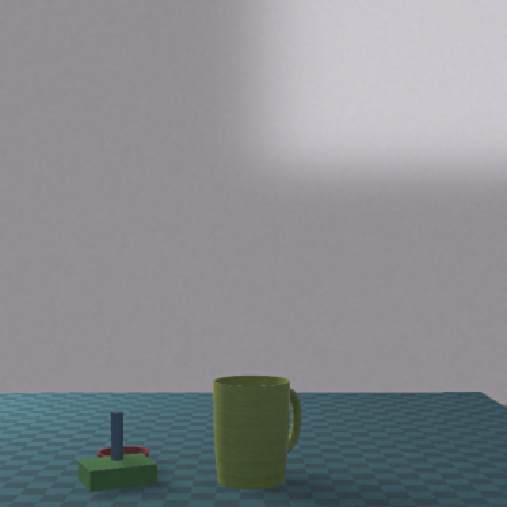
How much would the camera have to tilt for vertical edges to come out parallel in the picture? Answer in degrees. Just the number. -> 0
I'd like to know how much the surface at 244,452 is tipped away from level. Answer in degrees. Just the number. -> 87
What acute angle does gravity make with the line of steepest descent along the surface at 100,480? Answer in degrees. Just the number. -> 0
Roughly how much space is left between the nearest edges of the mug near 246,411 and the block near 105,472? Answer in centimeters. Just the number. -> 5.7
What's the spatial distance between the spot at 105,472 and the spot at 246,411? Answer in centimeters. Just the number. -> 14.6
